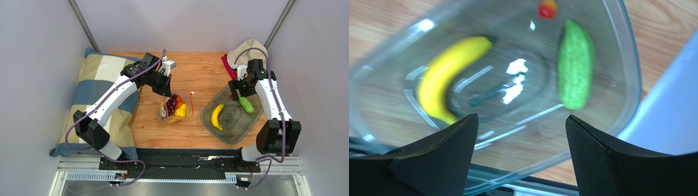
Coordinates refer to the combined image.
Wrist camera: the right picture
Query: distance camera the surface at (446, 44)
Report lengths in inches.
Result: About 10.2 in
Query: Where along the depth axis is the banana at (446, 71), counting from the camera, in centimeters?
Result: About 23.7 cm
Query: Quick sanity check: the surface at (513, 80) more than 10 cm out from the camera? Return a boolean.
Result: True
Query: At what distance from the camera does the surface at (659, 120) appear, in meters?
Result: About 0.335 m
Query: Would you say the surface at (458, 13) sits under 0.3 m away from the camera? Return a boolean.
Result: True
